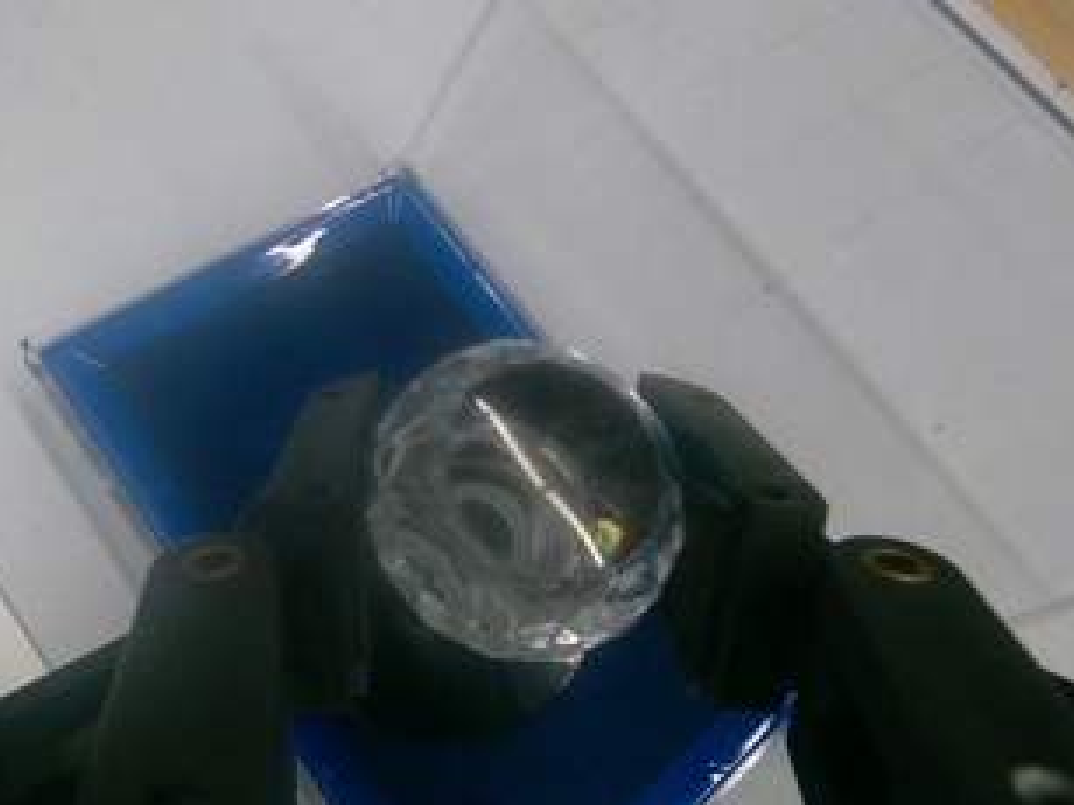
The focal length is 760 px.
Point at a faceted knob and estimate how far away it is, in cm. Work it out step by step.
Position in the image: (526, 495)
Endpoints: (455, 639), (591, 367)
Size in the image = √((591 - 455)² + (639 - 367)²) = 304 px
Physical size ≈ 3.5 cm
Distance = focal length × physical size / size in the image = 760 × 3.5 / 304 = 8.8 cm
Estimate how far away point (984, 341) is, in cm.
20.3
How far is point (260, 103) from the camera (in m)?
0.186
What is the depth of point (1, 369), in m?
0.150
